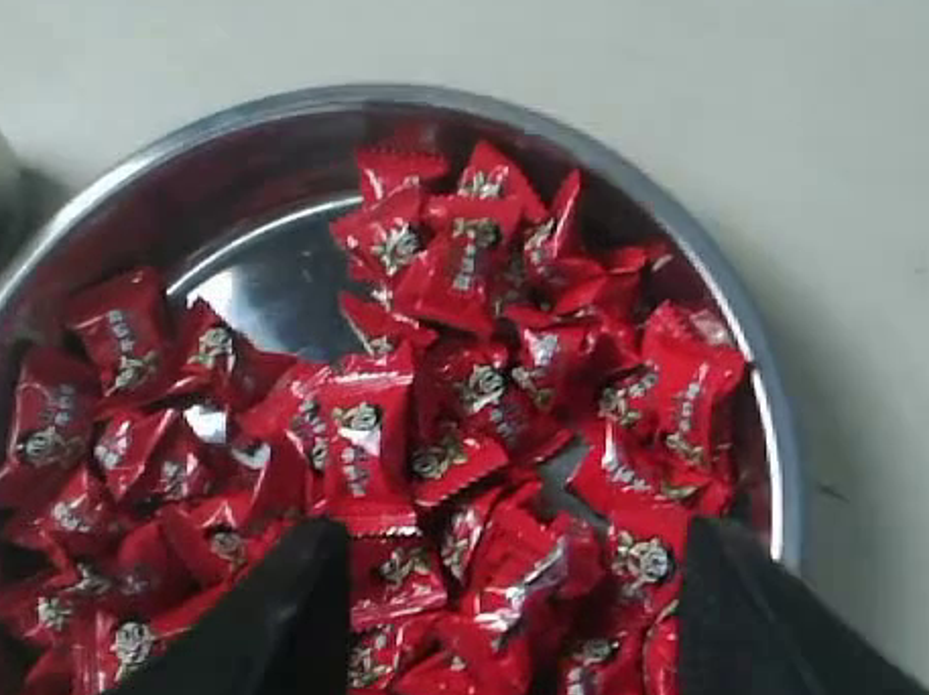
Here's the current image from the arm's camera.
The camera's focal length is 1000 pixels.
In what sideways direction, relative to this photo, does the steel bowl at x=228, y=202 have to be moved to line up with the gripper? right
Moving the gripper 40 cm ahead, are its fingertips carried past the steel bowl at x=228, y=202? yes
